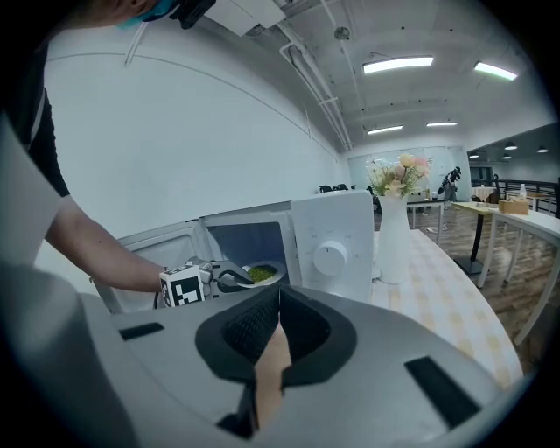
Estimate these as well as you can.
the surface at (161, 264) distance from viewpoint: 287 millimetres
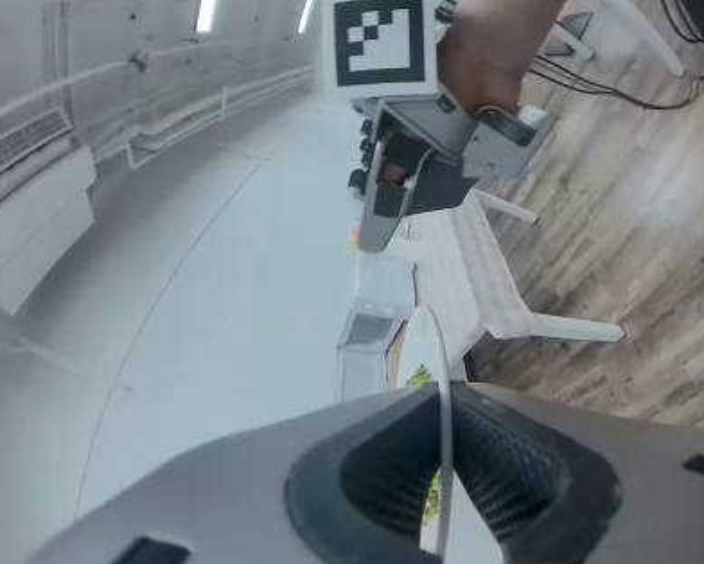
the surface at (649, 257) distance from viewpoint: 632 millimetres
